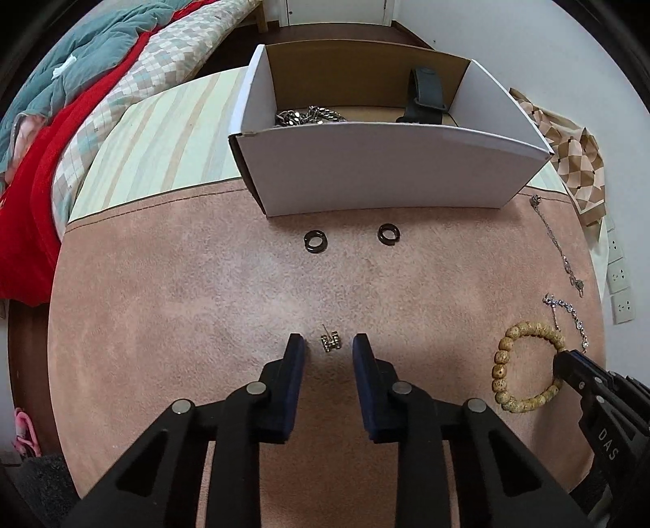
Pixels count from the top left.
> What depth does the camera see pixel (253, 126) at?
10.7 centimetres
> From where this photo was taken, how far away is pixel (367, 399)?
7.9 centimetres
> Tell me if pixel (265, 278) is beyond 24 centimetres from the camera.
no
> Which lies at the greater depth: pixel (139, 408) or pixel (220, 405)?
pixel (139, 408)
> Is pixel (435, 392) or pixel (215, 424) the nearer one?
pixel (215, 424)
